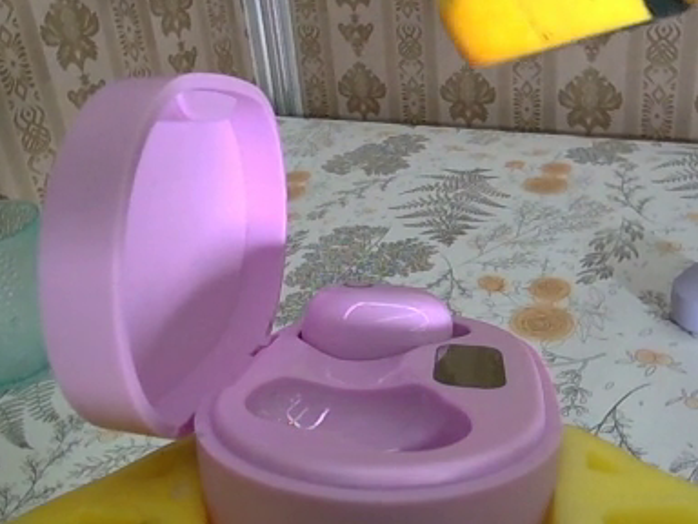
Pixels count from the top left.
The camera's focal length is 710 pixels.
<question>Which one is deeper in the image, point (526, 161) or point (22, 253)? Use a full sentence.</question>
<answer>Out of point (22, 253) and point (526, 161), the one further from the camera is point (526, 161).</answer>
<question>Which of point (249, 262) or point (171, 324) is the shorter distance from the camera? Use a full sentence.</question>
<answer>Looking at point (249, 262) and point (171, 324), what sits nearer the lens is point (171, 324).</answer>
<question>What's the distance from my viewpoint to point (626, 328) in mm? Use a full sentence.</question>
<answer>Point (626, 328) lies at roughly 424 mm from the camera.</answer>
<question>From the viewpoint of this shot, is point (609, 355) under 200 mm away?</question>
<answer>no</answer>
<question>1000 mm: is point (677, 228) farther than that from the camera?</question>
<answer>no</answer>
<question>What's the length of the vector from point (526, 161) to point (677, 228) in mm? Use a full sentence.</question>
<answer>As the crow flies, point (526, 161) to point (677, 228) is 182 mm.</answer>
